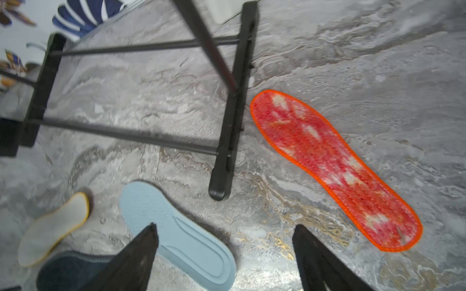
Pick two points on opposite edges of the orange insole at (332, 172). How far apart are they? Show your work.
True size ≈ 5.7 cm
Edge pixels: (321, 184), (353, 151)
Size in pixels = √((353 - 321)² + (184 - 151)²) = 46 px
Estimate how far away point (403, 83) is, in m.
0.21
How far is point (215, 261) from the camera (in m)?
0.24
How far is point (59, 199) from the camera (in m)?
0.37
